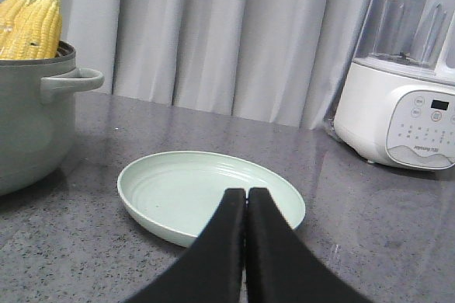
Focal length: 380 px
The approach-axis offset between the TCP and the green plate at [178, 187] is 28 cm.
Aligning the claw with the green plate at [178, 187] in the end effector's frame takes 8 cm left and 16 cm down.
